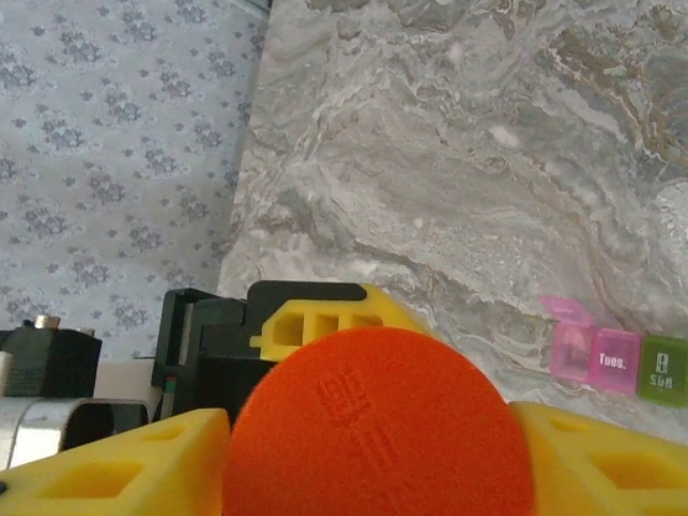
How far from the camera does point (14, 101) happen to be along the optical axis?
59.4 cm

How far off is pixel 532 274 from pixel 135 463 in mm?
361

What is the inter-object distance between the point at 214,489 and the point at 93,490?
21mm

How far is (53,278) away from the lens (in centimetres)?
64.8

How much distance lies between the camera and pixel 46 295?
0.644 m

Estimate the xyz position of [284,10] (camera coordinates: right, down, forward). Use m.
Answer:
(-0.087, -0.365, 0.702)

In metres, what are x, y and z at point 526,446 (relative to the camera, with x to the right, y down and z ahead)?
(0.030, 0.031, 0.080)

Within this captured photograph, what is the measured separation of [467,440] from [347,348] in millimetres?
24

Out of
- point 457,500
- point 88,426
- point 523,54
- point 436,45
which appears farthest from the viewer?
point 436,45

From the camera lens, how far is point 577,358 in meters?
0.334

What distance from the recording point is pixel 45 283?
0.642 meters

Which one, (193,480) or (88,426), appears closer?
(193,480)

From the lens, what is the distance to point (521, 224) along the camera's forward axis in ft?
1.297

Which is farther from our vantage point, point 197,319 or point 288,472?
point 197,319

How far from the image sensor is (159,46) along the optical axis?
27.53 inches

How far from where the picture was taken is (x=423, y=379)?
0.080 metres

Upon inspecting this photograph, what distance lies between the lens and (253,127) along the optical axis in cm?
72.3

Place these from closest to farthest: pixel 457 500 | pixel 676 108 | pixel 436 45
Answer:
pixel 457 500, pixel 676 108, pixel 436 45

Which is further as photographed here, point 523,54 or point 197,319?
point 523,54

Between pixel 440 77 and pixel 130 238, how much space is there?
1.612ft

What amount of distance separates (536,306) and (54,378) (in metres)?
0.344

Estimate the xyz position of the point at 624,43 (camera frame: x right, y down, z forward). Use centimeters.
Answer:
(21.3, -16.3, 35.2)

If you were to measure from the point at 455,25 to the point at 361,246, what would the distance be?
24.5cm
